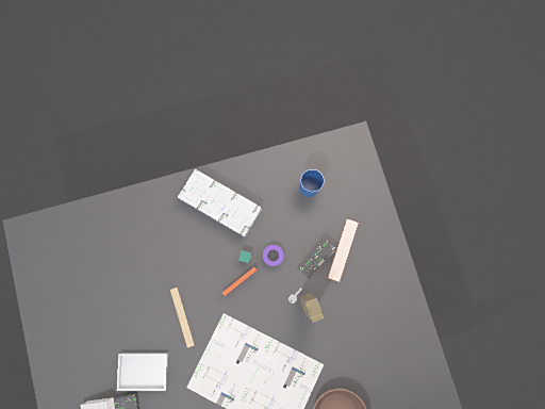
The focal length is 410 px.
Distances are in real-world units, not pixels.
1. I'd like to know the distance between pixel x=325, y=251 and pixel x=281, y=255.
Approx. 118 millimetres.
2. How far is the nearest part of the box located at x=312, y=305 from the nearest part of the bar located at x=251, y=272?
Approx. 134 millimetres.
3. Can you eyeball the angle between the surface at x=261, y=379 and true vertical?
Approx. 90 degrees.
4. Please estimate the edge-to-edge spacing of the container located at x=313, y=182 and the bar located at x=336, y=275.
Approx. 110 millimetres.
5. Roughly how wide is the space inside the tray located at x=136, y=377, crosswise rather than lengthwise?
Approx. 81 millimetres.
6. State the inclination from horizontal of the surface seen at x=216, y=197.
Approx. 0 degrees.
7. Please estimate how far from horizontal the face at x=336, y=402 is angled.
Approx. 0 degrees.
